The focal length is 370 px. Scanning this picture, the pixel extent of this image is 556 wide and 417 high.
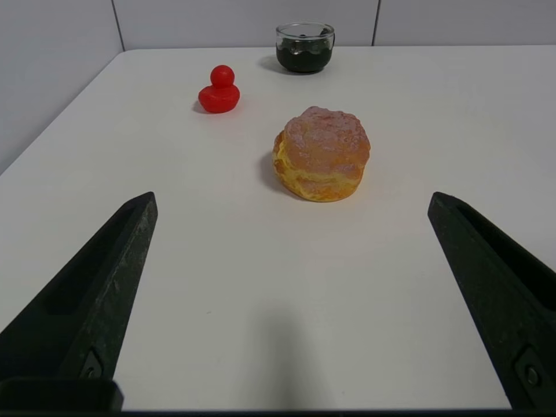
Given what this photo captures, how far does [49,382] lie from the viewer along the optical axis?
0.203 ft

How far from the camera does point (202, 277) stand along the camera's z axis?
0.27 meters

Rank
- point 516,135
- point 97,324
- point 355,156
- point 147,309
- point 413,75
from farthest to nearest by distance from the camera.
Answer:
point 413,75 → point 516,135 → point 355,156 → point 147,309 → point 97,324

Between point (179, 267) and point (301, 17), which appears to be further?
point (301, 17)

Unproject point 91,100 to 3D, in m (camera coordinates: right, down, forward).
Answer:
(-0.252, -0.146, 0.488)

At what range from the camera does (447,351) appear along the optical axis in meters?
0.23

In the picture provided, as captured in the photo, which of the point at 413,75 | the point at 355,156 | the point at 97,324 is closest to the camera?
the point at 97,324

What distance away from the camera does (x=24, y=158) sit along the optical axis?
37.7 cm

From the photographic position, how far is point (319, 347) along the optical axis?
0.749 feet

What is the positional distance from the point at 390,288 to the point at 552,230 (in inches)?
5.85

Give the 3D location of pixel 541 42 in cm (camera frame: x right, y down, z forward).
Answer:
(43.9, -27.7, 63.8)

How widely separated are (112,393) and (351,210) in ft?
0.90

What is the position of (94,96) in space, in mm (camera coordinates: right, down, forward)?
(-253, -154, 498)

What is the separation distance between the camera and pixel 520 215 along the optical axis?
314 mm

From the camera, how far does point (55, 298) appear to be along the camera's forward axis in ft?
0.27

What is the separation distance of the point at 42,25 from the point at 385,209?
452mm

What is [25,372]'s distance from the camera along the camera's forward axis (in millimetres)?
65

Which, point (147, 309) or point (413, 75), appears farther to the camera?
point (413, 75)

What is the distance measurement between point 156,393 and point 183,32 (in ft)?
2.00

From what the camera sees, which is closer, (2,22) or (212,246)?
(212,246)

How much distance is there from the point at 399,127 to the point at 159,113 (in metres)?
0.29

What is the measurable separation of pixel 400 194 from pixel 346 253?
9.0 cm

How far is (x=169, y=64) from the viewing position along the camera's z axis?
59.5 cm
